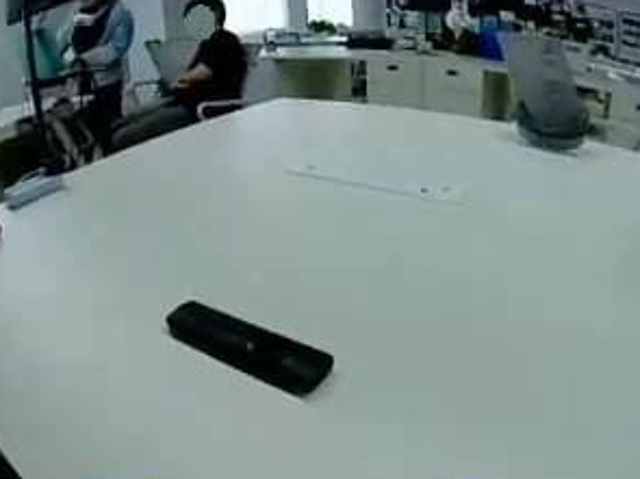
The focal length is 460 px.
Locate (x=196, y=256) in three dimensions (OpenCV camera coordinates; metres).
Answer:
(-0.140, 0.018, 0.507)

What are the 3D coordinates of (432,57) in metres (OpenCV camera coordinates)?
(0.721, -1.171, 2.699)

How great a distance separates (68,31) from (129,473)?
215.5 cm

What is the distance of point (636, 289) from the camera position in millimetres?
413

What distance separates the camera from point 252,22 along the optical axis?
5310 millimetres

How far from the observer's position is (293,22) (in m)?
5.630

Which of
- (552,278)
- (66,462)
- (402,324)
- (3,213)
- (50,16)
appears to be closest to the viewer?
(66,462)

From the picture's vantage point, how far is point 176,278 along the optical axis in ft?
1.523

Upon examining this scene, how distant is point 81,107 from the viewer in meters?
2.151

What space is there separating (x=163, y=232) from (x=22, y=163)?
2.089m

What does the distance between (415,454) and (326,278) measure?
0.221 metres

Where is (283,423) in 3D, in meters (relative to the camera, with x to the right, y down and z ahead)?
(-0.024, 0.124, 0.290)

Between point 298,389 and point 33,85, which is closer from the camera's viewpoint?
point 298,389

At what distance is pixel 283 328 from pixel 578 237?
0.396 m

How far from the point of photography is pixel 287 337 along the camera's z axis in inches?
14.72

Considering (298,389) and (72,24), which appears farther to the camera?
(72,24)

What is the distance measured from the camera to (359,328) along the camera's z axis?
1.248 feet

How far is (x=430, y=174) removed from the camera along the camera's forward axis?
0.726 m

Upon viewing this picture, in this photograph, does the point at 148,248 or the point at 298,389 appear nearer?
the point at 298,389

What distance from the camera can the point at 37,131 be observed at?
188.1cm

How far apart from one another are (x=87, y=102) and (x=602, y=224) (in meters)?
2.397

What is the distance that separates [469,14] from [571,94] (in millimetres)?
3990

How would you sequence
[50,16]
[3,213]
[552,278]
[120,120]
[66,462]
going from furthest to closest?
[120,120], [50,16], [3,213], [552,278], [66,462]
